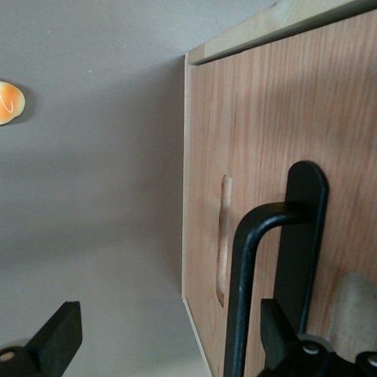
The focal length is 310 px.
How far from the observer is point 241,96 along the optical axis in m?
0.21

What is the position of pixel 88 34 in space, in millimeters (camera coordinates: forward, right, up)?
(331, -107, 166)

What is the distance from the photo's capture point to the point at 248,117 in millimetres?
204

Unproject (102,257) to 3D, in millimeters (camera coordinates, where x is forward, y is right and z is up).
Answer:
(407, -115, -92)

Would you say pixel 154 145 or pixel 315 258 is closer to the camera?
pixel 315 258

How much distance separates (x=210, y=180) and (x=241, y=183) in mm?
76

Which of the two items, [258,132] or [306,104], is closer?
[306,104]

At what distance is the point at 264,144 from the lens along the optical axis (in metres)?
0.18

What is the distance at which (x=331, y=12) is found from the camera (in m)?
0.12

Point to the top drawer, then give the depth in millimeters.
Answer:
[292,157], 154 millimeters

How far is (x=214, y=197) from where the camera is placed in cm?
28.3

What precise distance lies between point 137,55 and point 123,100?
0.172 feet

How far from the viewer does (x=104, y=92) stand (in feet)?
1.15

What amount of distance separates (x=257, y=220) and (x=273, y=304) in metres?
0.04

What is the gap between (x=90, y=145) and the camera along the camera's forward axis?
36.3cm

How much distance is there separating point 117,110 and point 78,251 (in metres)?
0.19

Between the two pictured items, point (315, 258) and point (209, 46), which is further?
point (209, 46)

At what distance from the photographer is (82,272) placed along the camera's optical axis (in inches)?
16.02
